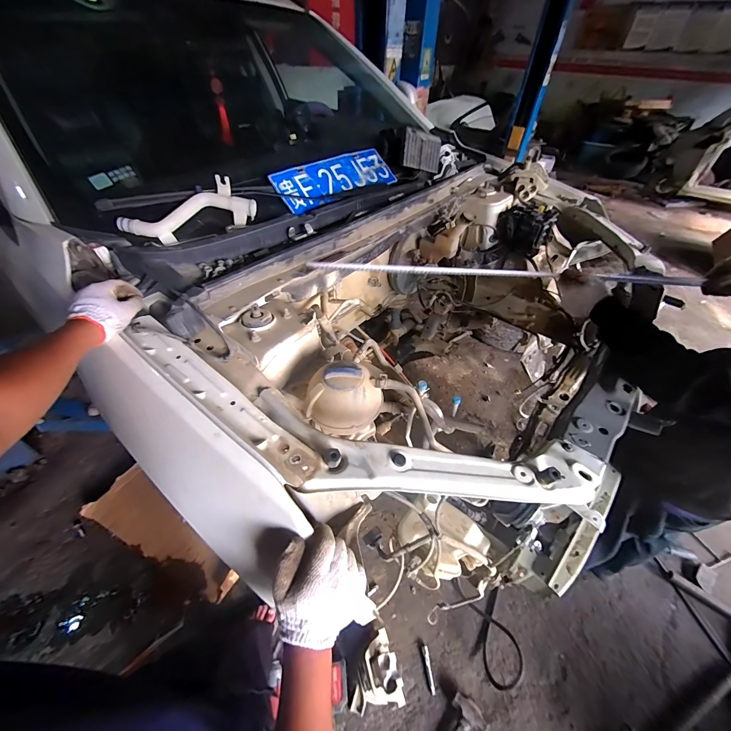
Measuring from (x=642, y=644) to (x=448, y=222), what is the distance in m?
1.721

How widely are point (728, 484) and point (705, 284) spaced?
51.2 cm

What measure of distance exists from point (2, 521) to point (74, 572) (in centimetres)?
49.2

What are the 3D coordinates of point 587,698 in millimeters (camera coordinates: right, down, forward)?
(740, 1109, 1047)

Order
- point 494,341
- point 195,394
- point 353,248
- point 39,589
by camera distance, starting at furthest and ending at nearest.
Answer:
point 494,341 → point 39,589 → point 353,248 → point 195,394

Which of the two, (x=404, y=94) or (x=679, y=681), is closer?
(x=679, y=681)

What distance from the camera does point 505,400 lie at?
72.89 inches

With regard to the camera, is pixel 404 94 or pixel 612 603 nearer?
pixel 612 603

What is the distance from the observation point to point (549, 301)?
1.316m

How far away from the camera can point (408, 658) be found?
109.1 centimetres

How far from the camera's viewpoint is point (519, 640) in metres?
1.151

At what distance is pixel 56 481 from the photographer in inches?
60.06

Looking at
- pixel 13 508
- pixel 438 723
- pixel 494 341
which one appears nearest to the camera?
pixel 438 723

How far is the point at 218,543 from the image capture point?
19.05 inches

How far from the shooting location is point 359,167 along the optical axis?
0.978 m

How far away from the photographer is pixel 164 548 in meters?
1.310

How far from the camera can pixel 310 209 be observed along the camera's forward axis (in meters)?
0.858

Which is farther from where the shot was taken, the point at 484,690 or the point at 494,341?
the point at 494,341

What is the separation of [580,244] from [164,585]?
2.196 metres

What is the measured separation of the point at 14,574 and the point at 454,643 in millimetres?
1754

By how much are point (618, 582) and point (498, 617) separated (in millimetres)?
548

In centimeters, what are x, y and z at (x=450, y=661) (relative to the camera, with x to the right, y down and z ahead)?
(29.6, 103.6, 109.9)

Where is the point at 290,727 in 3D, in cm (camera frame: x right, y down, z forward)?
(-7.9, 38.2, 33.2)
